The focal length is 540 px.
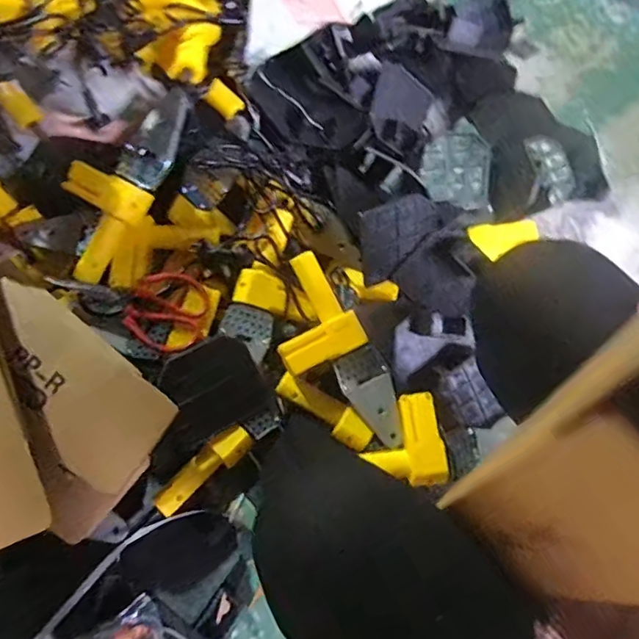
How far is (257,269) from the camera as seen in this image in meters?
0.74

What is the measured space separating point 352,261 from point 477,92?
0.48 meters

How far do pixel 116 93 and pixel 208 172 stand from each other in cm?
16.1

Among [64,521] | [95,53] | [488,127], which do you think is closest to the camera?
[64,521]

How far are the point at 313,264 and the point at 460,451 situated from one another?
31.3cm

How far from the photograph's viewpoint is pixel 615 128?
0.99 m

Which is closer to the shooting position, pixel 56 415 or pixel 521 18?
pixel 56 415

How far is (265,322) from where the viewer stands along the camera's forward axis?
29.84 inches

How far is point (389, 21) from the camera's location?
977 mm

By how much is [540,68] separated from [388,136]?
39.7cm

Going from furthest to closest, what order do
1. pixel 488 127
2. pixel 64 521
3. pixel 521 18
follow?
pixel 521 18 > pixel 488 127 > pixel 64 521

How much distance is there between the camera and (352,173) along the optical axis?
845 millimetres

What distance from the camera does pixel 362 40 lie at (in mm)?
916

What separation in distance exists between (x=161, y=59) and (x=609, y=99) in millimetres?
803

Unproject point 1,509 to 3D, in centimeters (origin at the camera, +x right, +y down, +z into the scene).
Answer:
(-32.3, 19.3, 55.1)

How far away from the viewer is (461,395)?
2.388 ft

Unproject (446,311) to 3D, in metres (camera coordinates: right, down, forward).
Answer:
(0.187, -0.012, 0.802)

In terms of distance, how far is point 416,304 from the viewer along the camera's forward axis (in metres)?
0.81

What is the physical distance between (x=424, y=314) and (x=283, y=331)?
0.730 feet

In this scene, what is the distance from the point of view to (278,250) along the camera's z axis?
2.482 ft

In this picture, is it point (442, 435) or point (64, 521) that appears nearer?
point (64, 521)

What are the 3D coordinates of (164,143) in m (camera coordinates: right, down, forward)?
(-0.204, -0.232, 0.714)
